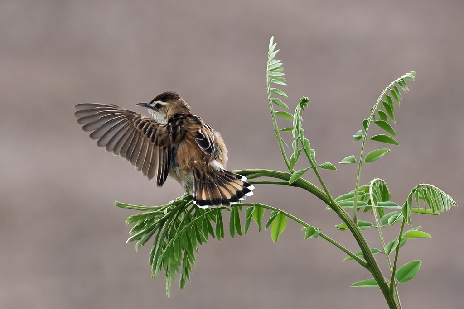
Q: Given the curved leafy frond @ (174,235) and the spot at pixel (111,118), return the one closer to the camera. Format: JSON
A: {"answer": "curved leafy frond @ (174,235)"}
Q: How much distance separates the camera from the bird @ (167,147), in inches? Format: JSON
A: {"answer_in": 10.1}
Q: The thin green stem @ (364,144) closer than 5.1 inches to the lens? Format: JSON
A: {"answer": false}
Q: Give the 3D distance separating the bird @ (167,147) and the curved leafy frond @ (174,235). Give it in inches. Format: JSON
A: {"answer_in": 2.3}
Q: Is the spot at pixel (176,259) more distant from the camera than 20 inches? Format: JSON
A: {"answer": false}
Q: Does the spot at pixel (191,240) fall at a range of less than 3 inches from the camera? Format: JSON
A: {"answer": false}
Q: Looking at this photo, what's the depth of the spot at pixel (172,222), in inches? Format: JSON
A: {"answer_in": 8.1}
